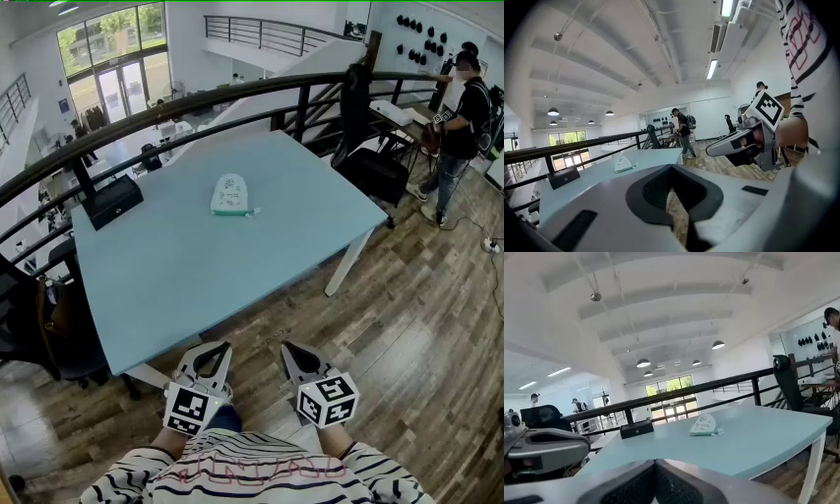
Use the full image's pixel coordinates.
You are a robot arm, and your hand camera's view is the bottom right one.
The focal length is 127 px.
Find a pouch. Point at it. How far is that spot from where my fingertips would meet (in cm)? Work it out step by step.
Where the fingertips would meet: at (647, 454), depth ~ 10.7 cm
Pouch: at (704, 424), depth ~ 71.8 cm
Forward = object depth - fingertip depth = 71.8 - 10.7 = 61.1 cm
Right of the fingertips ~ 29.5 cm
Down from the fingertips ~ 12.5 cm
Total distance = sqrt(forward**2 + right**2 + down**2) = sqrt(61.1**2 + 29.5**2 + 12.5**2) = 69.0 cm
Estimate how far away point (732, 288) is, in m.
3.01
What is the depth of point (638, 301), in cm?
326.4
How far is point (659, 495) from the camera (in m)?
0.10
